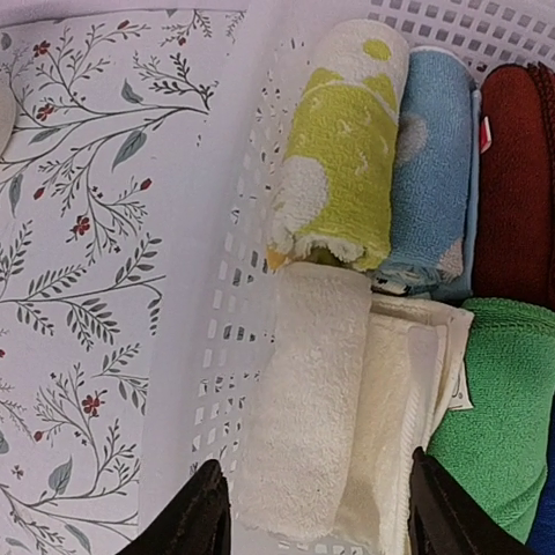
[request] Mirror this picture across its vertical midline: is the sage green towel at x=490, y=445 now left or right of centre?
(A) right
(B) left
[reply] (B)
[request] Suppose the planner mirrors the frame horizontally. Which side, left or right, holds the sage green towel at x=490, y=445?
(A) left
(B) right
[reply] (A)
